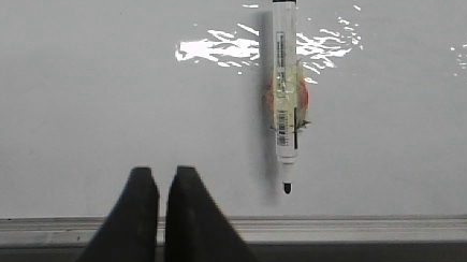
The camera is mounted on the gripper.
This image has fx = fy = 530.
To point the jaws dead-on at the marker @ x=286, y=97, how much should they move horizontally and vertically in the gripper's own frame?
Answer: right: 83mm and down: 75mm
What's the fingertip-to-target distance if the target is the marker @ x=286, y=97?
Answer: approx 243mm
